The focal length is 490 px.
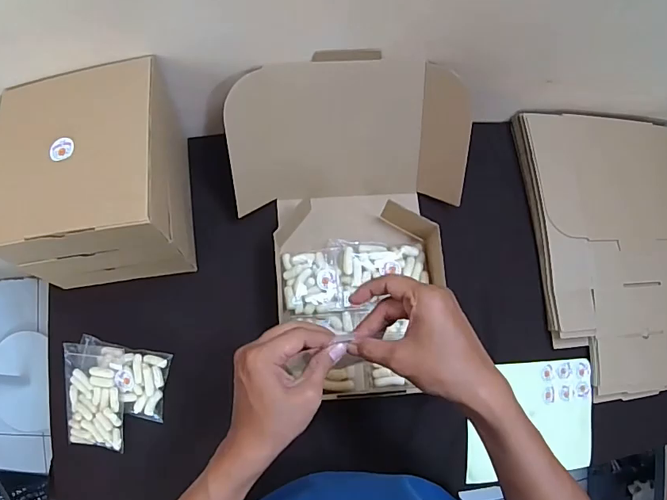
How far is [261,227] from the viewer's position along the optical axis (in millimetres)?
677

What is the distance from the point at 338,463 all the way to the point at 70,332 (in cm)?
41.5

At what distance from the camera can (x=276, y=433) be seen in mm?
377

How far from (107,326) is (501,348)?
0.55m

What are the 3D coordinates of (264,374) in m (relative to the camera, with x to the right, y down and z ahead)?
(-0.054, 0.100, 0.381)

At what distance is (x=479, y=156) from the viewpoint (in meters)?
0.71

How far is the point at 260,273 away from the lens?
2.179 feet

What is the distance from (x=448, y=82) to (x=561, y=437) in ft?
1.66

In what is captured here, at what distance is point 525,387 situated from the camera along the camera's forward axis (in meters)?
0.63

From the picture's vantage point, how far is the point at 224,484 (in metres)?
0.36

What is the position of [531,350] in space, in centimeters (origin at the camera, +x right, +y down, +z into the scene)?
(28.5, 13.4, 64.3)

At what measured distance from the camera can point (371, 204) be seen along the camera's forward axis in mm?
684

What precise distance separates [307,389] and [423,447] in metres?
0.31

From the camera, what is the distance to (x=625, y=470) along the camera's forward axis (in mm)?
1119

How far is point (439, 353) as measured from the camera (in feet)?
1.21

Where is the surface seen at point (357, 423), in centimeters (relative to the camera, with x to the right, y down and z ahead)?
(3.4, 21.7, 58.9)
